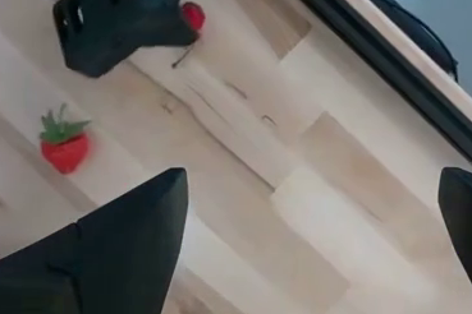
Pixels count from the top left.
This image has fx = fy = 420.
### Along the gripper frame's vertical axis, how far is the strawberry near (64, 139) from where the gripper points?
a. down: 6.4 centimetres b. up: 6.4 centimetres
a

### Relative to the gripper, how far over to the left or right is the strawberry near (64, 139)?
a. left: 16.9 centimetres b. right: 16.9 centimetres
a

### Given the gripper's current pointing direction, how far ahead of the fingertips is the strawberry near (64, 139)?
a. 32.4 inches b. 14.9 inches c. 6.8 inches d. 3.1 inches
c

